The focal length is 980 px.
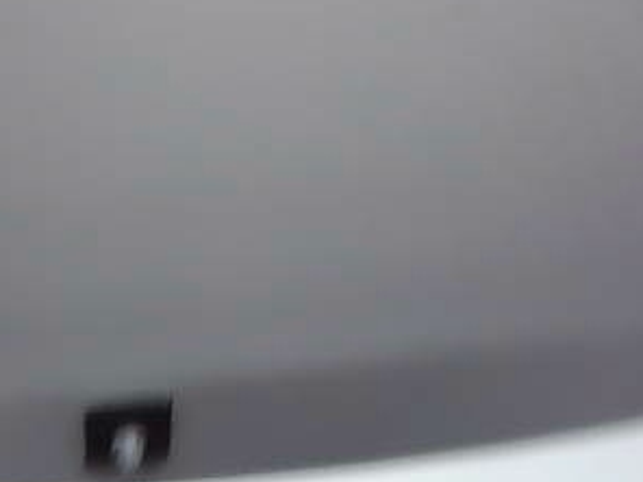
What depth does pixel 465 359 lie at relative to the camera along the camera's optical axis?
101.9 centimetres

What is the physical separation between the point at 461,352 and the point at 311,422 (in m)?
0.17

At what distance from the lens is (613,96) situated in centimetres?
87.0

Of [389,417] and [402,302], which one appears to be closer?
[402,302]

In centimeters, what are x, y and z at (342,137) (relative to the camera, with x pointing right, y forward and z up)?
(1.7, 81.7, 8.5)

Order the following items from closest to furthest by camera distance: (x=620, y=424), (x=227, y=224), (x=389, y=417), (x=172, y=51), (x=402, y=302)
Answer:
(x=172, y=51) → (x=227, y=224) → (x=402, y=302) → (x=389, y=417) → (x=620, y=424)

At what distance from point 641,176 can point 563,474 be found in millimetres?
443

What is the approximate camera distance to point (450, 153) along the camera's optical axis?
85.8 centimetres

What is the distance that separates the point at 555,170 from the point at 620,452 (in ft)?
1.20

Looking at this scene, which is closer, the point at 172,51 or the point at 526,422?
the point at 172,51

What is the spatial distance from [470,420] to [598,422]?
0.539ft

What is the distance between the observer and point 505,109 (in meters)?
0.85

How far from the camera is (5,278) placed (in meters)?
0.81

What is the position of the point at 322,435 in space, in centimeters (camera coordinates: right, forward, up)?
(0.1, 103.2, -20.5)

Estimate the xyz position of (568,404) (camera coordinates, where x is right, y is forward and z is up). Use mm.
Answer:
(272, 1110, -182)

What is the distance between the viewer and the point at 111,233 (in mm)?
810

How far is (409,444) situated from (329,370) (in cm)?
16.1

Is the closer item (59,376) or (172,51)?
(172,51)

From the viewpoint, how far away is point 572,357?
1.06 m

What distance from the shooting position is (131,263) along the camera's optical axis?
83.5cm

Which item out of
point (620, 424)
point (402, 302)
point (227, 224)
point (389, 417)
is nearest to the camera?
point (227, 224)

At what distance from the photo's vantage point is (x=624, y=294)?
1026 mm

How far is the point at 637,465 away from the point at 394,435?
0.50 m
